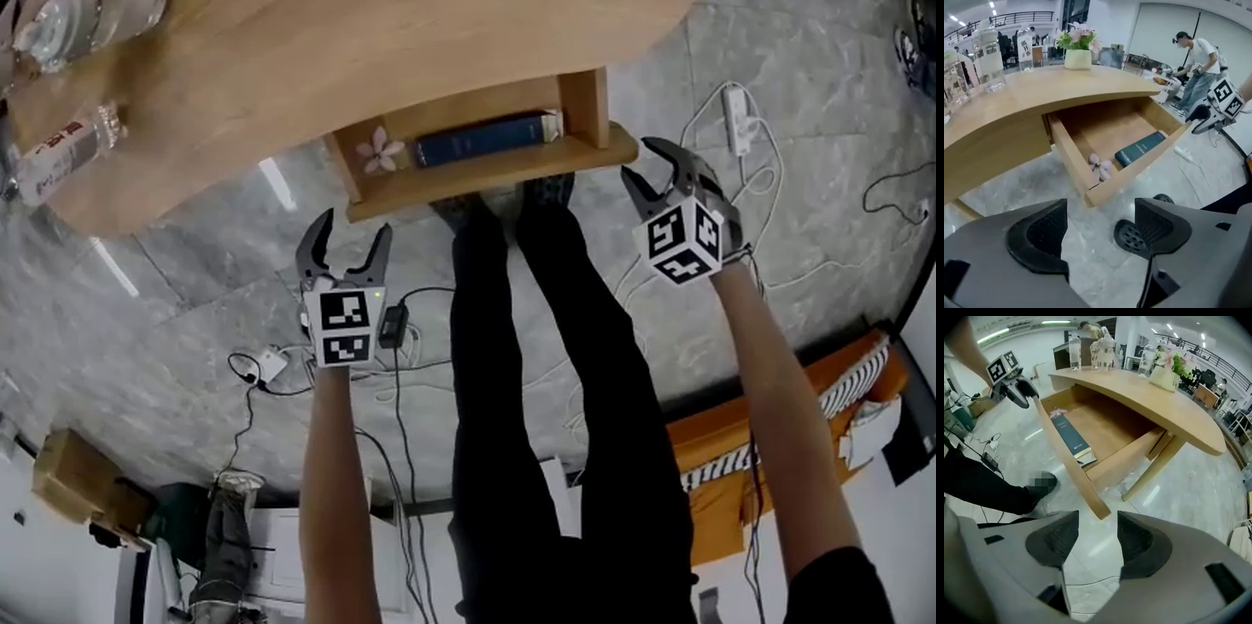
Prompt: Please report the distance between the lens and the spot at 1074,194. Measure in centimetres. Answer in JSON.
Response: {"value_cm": 47.8}

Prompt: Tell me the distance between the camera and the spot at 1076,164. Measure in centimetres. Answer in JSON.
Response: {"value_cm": 12.6}

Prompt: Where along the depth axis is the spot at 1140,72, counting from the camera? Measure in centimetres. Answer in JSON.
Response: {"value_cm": 221.6}

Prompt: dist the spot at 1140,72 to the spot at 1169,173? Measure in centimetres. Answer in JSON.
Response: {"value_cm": 298.5}

